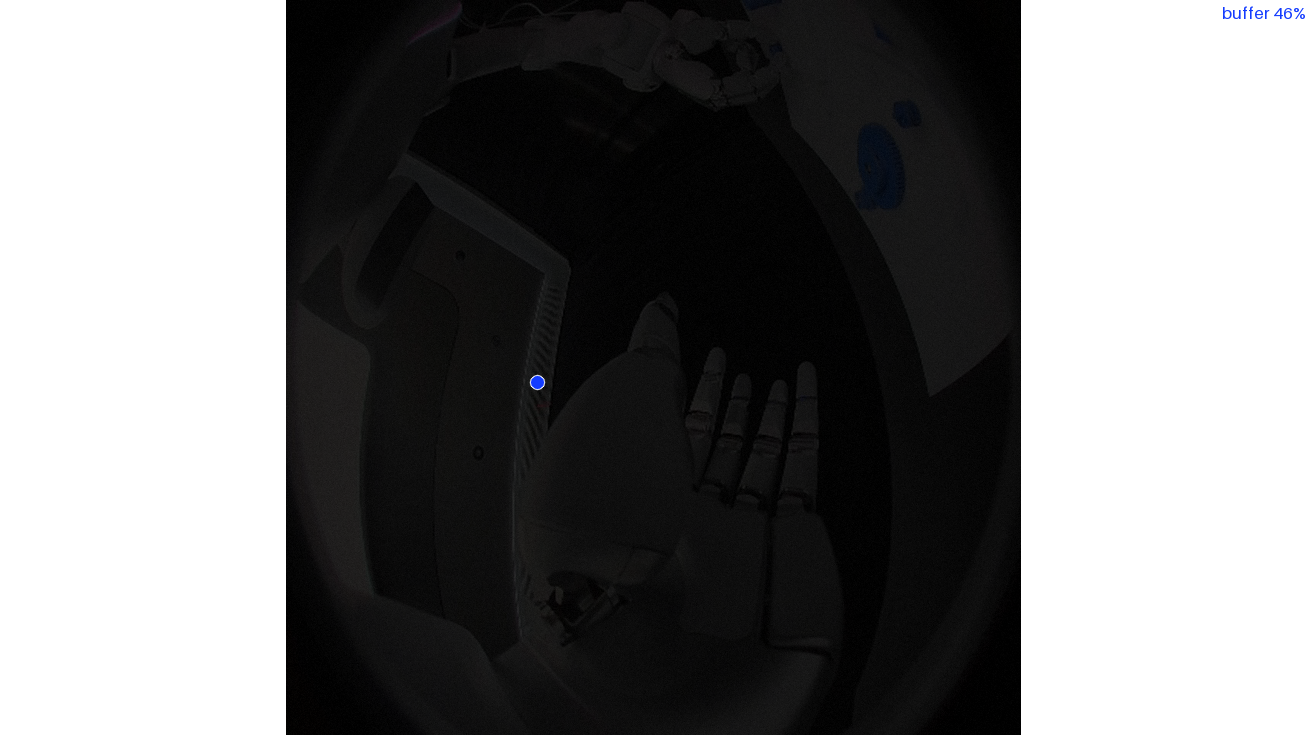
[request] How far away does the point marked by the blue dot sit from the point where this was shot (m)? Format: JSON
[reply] {"estimate_m": 1.33}
